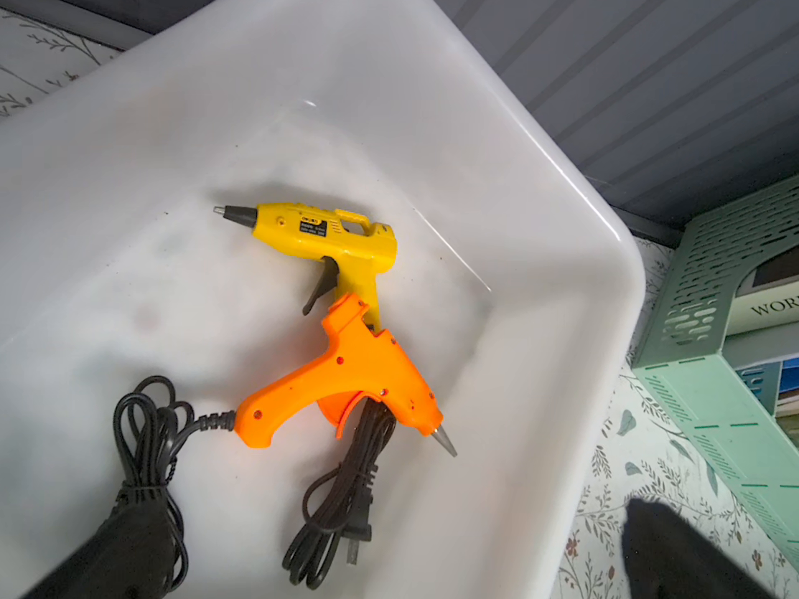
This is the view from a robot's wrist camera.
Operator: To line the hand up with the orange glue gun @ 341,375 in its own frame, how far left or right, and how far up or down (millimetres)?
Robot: It's 29 millimetres to the left and 111 millimetres down.
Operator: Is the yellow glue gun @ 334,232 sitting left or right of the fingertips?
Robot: Left, judging by the image.
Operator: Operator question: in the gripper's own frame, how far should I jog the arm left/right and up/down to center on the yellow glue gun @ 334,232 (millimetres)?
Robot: The in-plane displacement from the gripper axis to the yellow glue gun @ 334,232 amounts to 38 millimetres to the left and 54 millimetres down.
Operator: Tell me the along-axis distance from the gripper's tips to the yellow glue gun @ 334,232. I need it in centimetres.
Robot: 25.0 centimetres or so.
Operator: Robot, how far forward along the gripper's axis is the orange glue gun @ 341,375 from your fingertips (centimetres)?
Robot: About 17.5 centimetres.
